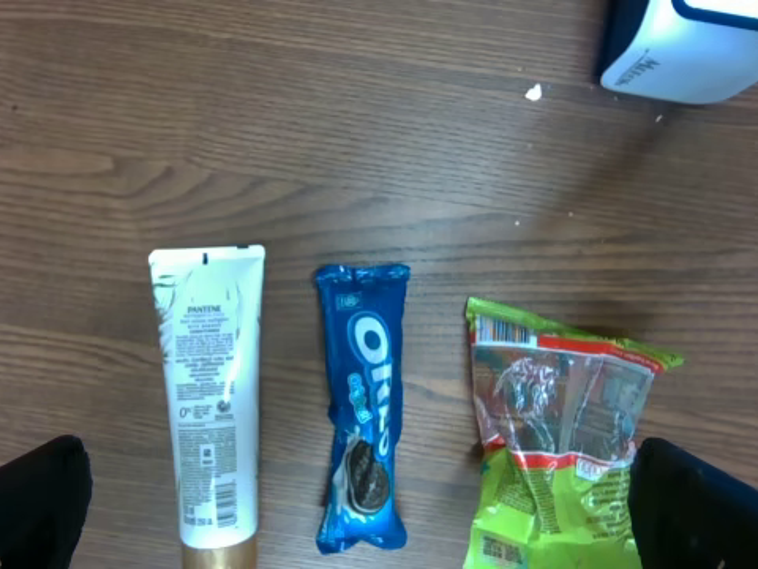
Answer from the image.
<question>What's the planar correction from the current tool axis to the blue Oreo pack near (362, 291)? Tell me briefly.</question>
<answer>Move the gripper 0.7 centimetres right and 7.5 centimetres down.</answer>
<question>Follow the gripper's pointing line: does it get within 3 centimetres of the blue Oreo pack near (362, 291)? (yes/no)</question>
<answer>no</answer>
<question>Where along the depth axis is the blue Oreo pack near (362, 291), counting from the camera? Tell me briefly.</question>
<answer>About 32.9 centimetres.</answer>
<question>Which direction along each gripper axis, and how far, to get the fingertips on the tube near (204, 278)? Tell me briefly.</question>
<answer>Go 9.8 centimetres left, 7.3 centimetres down and 23.6 centimetres forward.</answer>
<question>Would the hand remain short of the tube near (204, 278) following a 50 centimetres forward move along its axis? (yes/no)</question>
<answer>no</answer>
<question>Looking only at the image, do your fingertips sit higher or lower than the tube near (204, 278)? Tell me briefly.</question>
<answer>The fingertips are lower in the image.</answer>
